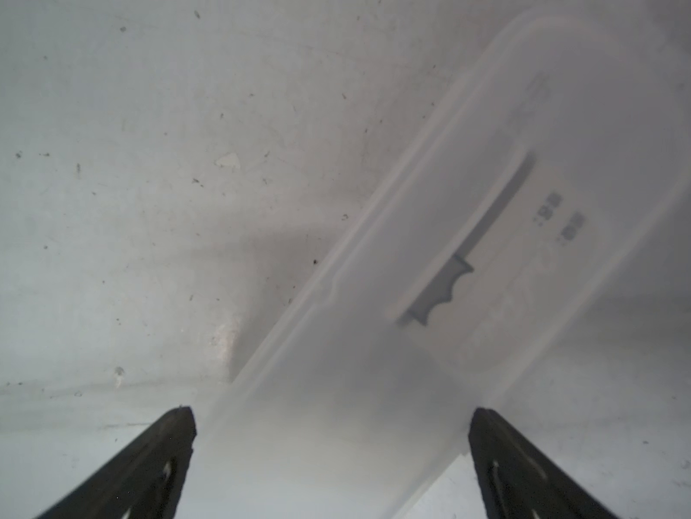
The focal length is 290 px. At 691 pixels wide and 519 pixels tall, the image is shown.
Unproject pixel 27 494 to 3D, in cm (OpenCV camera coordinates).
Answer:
(-13.8, 9.6, 12.0)

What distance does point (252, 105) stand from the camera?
10.2 centimetres

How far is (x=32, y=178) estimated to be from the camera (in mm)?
104

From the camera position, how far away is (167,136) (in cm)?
10.3

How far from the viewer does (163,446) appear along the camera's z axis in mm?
78

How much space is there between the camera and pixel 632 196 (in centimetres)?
10.5

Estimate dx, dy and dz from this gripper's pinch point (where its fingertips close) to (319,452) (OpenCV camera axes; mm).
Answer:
(-7, 23, 23)

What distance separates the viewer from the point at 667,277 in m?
0.108

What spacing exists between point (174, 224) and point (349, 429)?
101 millimetres

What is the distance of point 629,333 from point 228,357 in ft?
0.495

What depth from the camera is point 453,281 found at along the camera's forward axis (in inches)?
4.30

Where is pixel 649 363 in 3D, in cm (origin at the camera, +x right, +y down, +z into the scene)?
(11.2, 3.6, 11.2)

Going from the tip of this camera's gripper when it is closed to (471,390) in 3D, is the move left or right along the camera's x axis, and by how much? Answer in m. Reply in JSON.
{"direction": "right", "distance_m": 0.052}

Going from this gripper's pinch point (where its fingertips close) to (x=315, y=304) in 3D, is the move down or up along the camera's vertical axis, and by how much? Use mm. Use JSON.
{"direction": "up", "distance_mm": 35}

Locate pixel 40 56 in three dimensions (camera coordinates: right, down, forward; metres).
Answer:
(-0.110, -0.068, 0.099)

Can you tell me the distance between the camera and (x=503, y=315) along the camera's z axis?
4.35 inches

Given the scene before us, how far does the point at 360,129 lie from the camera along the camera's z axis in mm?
103

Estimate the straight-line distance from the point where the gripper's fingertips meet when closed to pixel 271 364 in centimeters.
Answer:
3.4

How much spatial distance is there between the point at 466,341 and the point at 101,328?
14.2 cm

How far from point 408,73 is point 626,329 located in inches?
4.60

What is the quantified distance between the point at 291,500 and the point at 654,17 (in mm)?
210

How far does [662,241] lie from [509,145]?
63 millimetres
